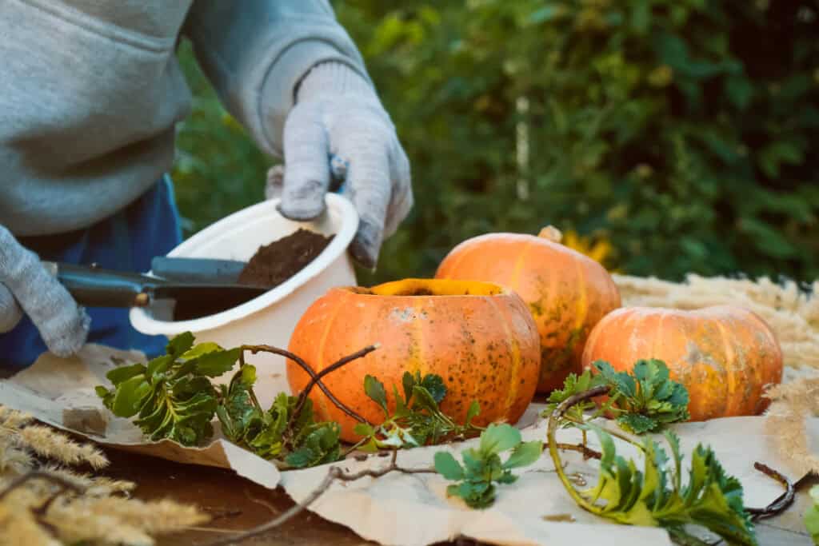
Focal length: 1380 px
Quick one: is the gray gardening glove at 344,154 under 0.2 m wide?

Yes.

What is the true 3D distance from the white plastic bucket at 273,303 to the small orange pumpkin at 420,343? [m]

Roughly 0.132 m.

What does the white plastic bucket measure lengthwise? [m]

Roughly 0.173 m.

Depth reading at the small orange pumpkin at 420,343? [m]

Roughly 0.882 m.

Find the depth of the gray gardening glove at 344,154. [m]

Roughly 1.195 m.

Give me the longest visible dimension of the small orange pumpkin at 420,343. [m]

Roughly 0.161 m.

